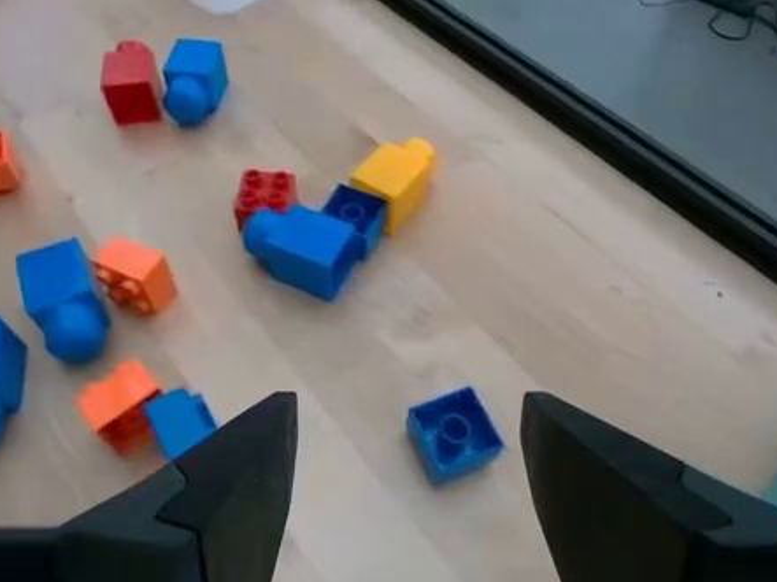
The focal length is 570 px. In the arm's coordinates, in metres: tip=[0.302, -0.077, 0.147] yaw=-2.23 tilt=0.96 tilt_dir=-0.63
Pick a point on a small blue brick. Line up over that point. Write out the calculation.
Small blue brick: at (455, 440)
Spot straight below the gripper: (398, 570)
Gap right in the picture ≈ 0.026 m
Gap up in the picture ≈ 0.048 m
Picture right, in the arm's axes = (cos(yaw), sin(yaw)) = (cos(-2.23), sin(-2.23)) = (-0.612, -0.790)
Picture up, in the arm's axes = (-sin(yaw), cos(yaw)) = (0.790, -0.612)
Move = gap right × picture right + gap up × picture up = 0.026 × (-0.612, -0.790) + 0.048 × (0.790, -0.612) = (0.022, -0.050) m
Target = tip + move = (0.302, -0.077) + (0.022, -0.050) = (0.324, -0.127) m
Length of the move = √(0.022² + (-0.050)²) = 0.055 m
Lined up before moving (within 0.02 m)? 0.055 ≥ 0.02, so no
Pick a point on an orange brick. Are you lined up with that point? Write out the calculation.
Orange brick: at (132, 267)
Spot straight below the gripper: (398, 570)
Gap right in the picture ≈ -0.129 m
Gap up in the picture ≈ 0.133 m
Picture right, in the arm's axes = (cos(yaw), sin(yaw)) = (cos(-2.23), sin(-2.23)) = (-0.612, -0.790)
Picture up, in the arm's axes = (-sin(yaw), cos(yaw)) = (0.790, -0.612)
Move = gap right × picture right + gap up × picture up = -0.129 × (-0.612, -0.790) + 0.133 × (0.790, -0.612) = (0.184, 0.021) m
Target = tip + move = (0.302, -0.077) + (0.184, 0.021) = (0.486, -0.056) m
Length of the move = √(0.184² + 0.021²) = 0.185 m
Lined up (within 0.02 m)? 0.185 ≥ 0.02, so no
